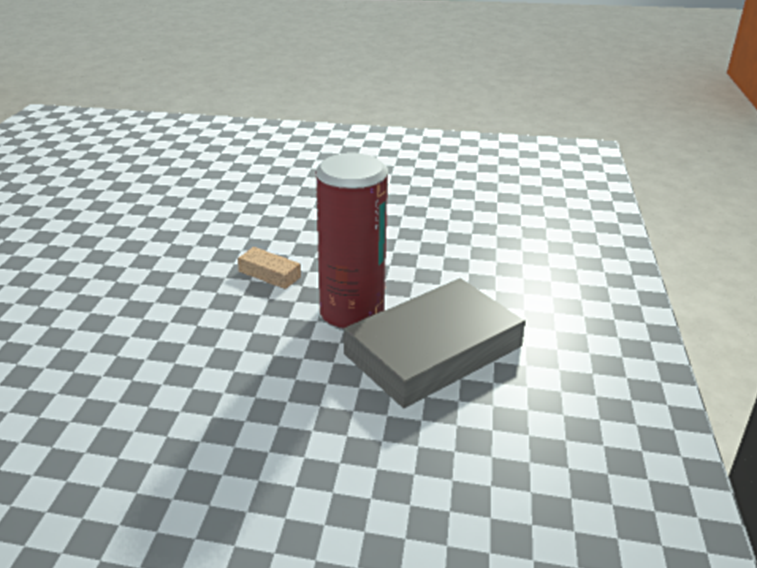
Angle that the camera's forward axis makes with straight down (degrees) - 56°
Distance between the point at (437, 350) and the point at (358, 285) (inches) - 3 in
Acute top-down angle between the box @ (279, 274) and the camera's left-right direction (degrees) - 31°
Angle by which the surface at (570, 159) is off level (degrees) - 0°
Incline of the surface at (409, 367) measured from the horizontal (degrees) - 1°
